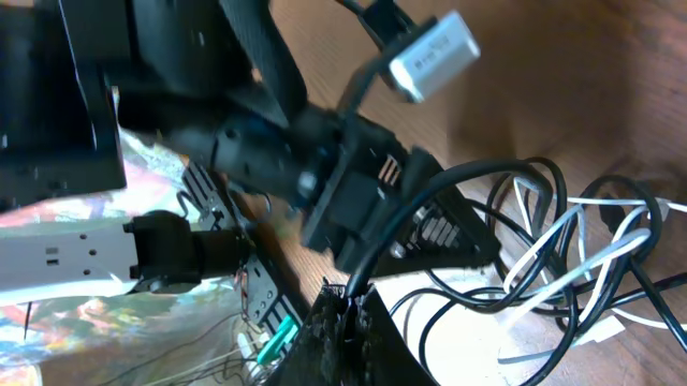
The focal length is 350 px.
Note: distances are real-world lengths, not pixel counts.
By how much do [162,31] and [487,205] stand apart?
0.265 metres

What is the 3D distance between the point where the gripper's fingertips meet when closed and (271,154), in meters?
0.095

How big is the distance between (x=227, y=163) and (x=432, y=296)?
23.9 centimetres

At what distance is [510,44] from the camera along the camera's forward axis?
11.48 inches

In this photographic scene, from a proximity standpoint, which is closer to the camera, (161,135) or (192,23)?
(192,23)

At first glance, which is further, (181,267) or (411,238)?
(181,267)

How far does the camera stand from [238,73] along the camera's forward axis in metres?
0.141

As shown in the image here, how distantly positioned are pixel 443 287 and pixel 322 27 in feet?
1.100

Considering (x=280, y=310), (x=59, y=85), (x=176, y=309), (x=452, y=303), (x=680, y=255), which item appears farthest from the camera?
(x=176, y=309)

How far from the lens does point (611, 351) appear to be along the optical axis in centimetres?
24.1

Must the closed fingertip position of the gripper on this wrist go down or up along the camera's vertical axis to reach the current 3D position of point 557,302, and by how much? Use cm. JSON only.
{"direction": "down", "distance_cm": 4.6}

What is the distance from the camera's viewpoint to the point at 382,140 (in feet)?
0.527

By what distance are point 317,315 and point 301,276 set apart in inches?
14.48

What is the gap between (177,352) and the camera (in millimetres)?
1629

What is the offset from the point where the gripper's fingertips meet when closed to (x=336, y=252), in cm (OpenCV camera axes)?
(-0.2, -0.5, 7.4)

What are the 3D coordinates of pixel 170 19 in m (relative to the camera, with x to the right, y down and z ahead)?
(-0.057, -0.058, 0.116)

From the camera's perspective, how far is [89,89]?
0.423 feet

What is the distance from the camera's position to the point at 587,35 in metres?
0.258

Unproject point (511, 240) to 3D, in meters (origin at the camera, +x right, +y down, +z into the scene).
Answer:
(0.140, 0.040, 0.284)

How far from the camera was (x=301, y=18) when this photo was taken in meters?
0.457

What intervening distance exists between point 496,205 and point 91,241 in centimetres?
37.2

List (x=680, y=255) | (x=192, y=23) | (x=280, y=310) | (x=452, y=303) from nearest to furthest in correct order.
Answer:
(x=192, y=23), (x=680, y=255), (x=452, y=303), (x=280, y=310)

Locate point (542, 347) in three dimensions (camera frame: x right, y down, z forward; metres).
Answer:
(0.157, 0.121, 0.267)

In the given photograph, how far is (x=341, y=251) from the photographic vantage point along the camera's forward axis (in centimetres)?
16.8

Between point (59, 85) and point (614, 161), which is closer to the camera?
point (59, 85)

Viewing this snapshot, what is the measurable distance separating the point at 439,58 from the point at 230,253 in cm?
37.1

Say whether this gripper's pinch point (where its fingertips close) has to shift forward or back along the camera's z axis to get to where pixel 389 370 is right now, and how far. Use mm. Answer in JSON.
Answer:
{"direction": "back", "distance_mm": 40}
